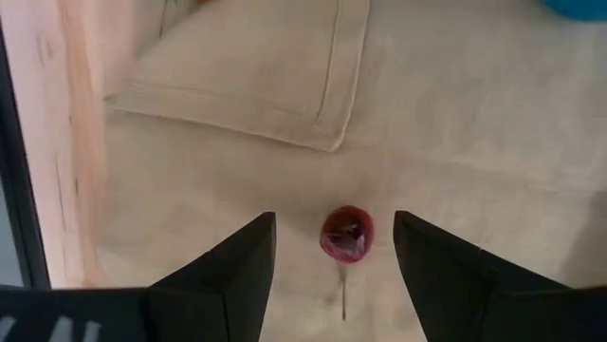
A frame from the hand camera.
gripper-frame in-plane TCP move to the tan cloth seen at (249, 71) = Left 1.4 inches, up 1.9 inches
fingertip approach offset of the tan cloth seen at (249, 71) = 1.8 inches
